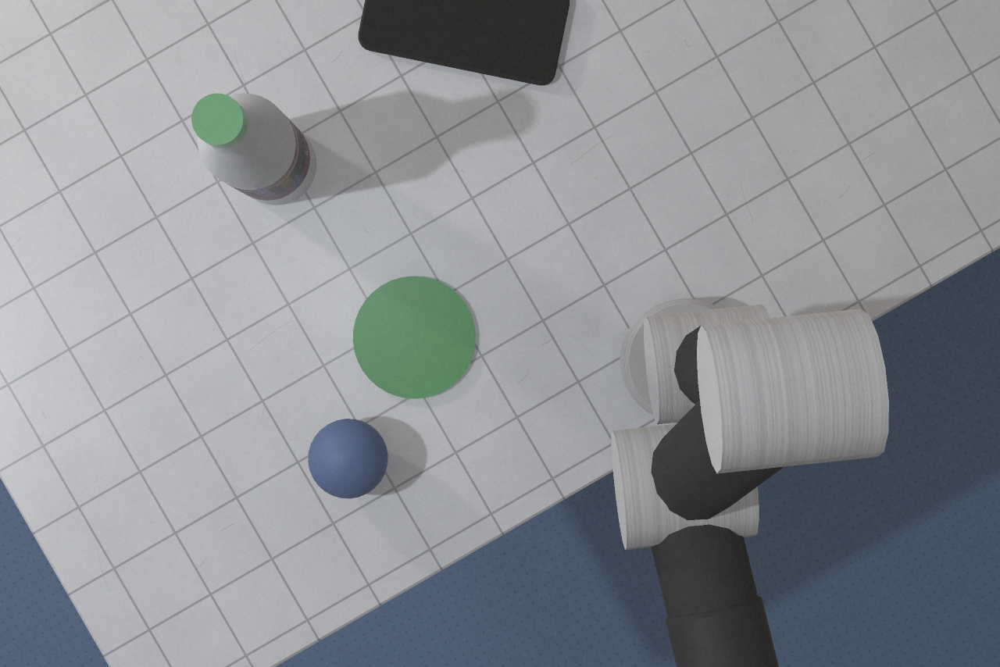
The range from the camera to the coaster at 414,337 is 44 in.
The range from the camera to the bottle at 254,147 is 37 in.
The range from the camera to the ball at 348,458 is 42 in.
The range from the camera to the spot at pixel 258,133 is 37 in.
